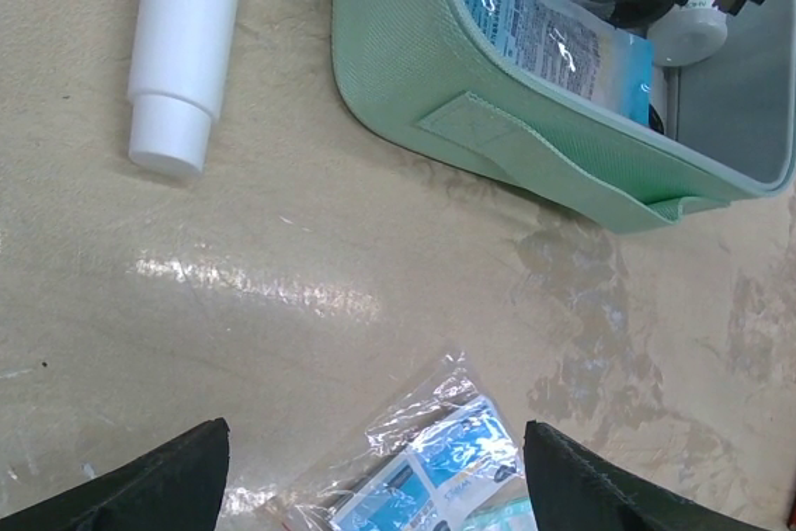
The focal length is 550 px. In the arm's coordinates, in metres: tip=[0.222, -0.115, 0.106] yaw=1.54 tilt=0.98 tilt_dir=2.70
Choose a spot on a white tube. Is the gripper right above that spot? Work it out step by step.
White tube: at (181, 41)
Where the gripper would land: (264, 405)
Gap right in the picture ≈ -0.041 m
Gap up in the picture ≈ 0.128 m
Picture right, in the arm's axes = (cos(yaw), sin(yaw)) = (cos(1.54), sin(1.54)) = (0.031, 1.000)
Picture up, in the arm's axes = (-sin(yaw), cos(yaw)) = (-1.000, 0.031)
Move = gap right · picture right + gap up · picture up = -0.041 · (0.031, 1.000) + 0.128 · (-1.000, 0.031) = (-0.129, -0.037) m
Goal = tip + move = (0.222, -0.115) + (-0.129, -0.037) = (0.093, -0.152) m
Length of the move = √((-0.129)² + (-0.037)²) = 0.134 m
Lined up (within 0.02 m)? 0.134 ≥ 0.02, so no
